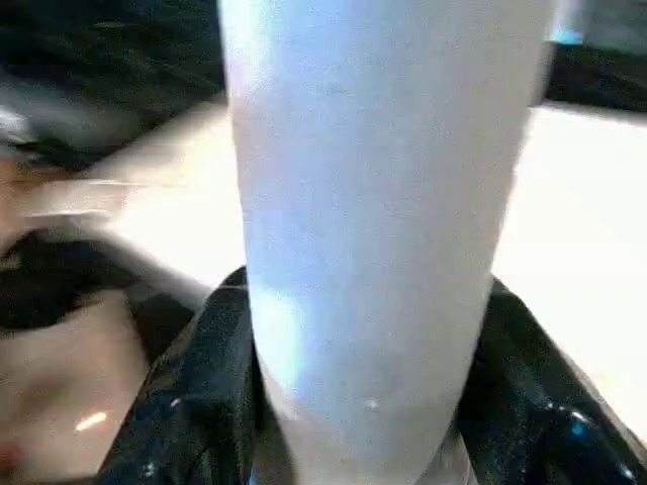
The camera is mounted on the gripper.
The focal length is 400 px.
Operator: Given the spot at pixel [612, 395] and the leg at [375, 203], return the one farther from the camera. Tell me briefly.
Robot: The spot at pixel [612, 395], it's more distant.
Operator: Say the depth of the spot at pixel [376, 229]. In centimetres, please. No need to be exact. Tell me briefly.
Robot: Around 6cm.
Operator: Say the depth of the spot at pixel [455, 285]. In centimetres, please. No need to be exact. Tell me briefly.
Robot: Close to 6cm.
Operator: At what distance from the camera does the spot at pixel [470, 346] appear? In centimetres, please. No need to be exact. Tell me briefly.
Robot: Maybe 7cm.
